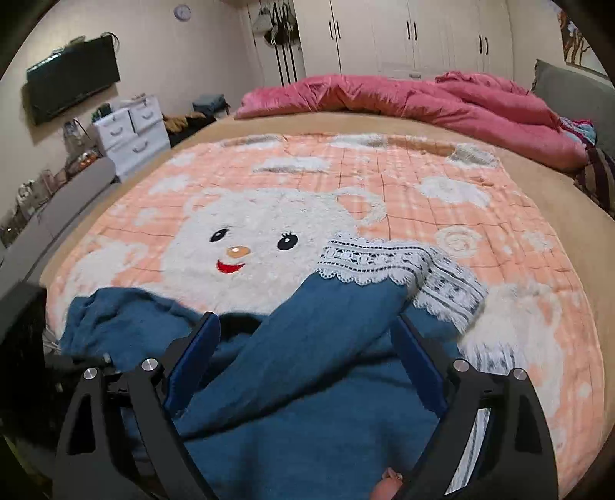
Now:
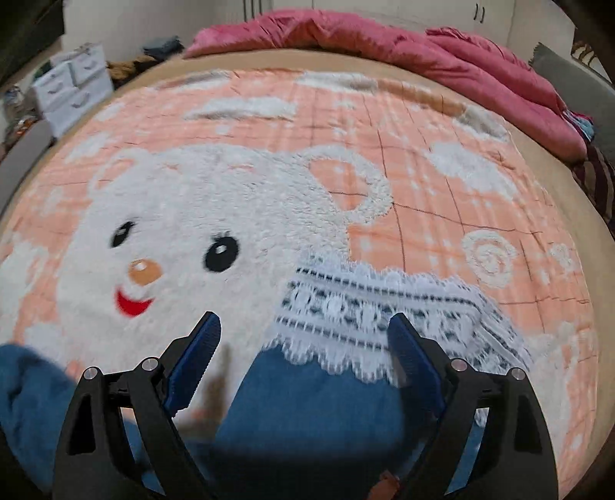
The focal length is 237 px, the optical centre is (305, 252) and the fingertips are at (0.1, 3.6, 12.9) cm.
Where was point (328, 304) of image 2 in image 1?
[343, 254]
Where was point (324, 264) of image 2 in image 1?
[342, 238]
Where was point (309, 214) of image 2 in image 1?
[337, 222]
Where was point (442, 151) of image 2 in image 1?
[429, 182]
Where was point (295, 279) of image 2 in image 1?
[327, 245]
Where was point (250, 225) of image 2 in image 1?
[304, 228]
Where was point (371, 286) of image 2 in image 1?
[365, 246]
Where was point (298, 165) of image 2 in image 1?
[331, 199]
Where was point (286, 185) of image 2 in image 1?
[324, 209]
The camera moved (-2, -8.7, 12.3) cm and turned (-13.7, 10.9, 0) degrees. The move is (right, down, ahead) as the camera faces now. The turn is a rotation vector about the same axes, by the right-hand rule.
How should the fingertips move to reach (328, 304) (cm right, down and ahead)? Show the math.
Match in image 1: (343, 254)
Lens distortion: small
Corrected for the turn = (343, 254) rotated by (13.7, -10.9, 0) degrees = (298, 197)
Disparity in y = 197 - 304 = -107 px
Pixels from centre = 197 - 252 = -55 px
Depth = (focal length * move down - pixels from centre * move ahead) / disparity = (237 * (-8.7) - (-55) * 12.3) / (-107) = (-2061.9 - (-676.5)) / (-107) = -1385.4 / (-107) = 12.9 cm
Right of the camera = (x - centre x) * depth / focal length = (328 - 305) * 12.9 / 237 = 1.3 cm
Down from the camera = (y - centre y) * depth / focal length = (304 - 252) * 12.9 / 237 = 2.8 cm
From the fingertips = (right, down, depth) - fingertips = (1.3, 2.8, 12.9) - (0.1, 3.6, 12.9) = (1.2, -0.8, 0.0) cm
Between the fingers? yes
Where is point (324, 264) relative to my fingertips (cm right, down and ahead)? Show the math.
Match in image 1: (342, 238)
Lens distortion: small
Corrected for the turn = (342, 238) rotated by (13.7, -10.9, 0) degrees = (297, 180)
Disparity in y = 180 - 264 = -84 px
Pixels from centre = 180 - 252 = -72 px
Depth = (focal length * move down - pixels from centre * move ahead) / disparity = (237 * (-8.7) - (-72) * 12.3) / (-84) = (-2061.9 - (-885.6)) / (-84) = -1176.3 / (-84) = 14.0 cm
Right of the camera = (x - centre x) * depth / focal length = (324 - 305) * 14.0 / 237 = 1.1 cm
Down from the camera = (y - centre y) * depth / focal length = (264 - 252) * 14.0 / 237 = 0.7 cm
From the fingertips = (right, down, depth) - fingertips = (1.1, 0.7, 14.0) - (0.1, 3.6, 12.9) = (1.0, -2.9, 1.1) cm
Between the fingers? no
